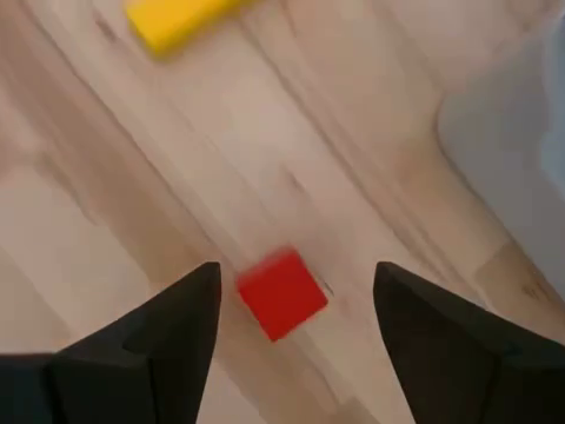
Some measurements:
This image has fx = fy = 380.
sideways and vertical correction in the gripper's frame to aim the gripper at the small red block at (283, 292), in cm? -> Go 0.2 centimeters left and 3.8 centimeters down.
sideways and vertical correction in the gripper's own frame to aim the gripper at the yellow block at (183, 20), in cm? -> It's 4.7 centimeters left and 7.8 centimeters up in the gripper's frame.
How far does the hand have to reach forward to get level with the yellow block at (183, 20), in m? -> 0.097 meters from the fingertips.
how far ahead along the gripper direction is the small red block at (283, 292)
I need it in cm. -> I'd say 5.3 centimeters.
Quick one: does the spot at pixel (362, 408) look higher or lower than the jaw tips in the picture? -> In the picture, the spot at pixel (362, 408) appears lower than the jaw tips.
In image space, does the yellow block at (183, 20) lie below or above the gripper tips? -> The yellow block at (183, 20) appears above the gripper tips in the image.
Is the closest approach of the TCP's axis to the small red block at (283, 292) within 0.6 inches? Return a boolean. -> false
